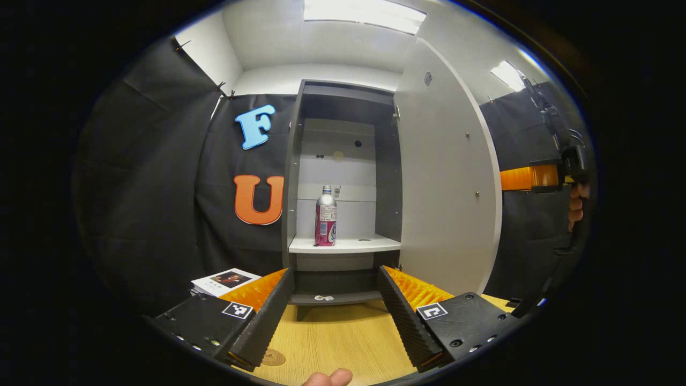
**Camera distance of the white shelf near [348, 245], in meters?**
I'd estimate 0.480m.

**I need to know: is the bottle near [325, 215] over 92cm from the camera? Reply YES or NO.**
NO.

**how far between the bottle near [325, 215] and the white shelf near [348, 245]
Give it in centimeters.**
Straight line: 12.2cm.

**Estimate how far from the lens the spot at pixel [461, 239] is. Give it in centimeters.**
Its depth is about 25.9cm.

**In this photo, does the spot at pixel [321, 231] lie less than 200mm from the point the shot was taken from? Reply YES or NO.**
NO.

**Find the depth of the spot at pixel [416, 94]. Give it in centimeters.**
About 39.6cm.

